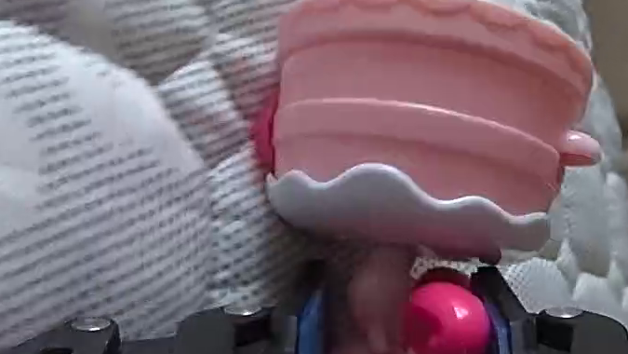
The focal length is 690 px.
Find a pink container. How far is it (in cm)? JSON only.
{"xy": [456, 91], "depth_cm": 12.1}
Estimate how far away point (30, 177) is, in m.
0.101
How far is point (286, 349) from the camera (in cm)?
10.1
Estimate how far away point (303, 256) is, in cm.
16.1
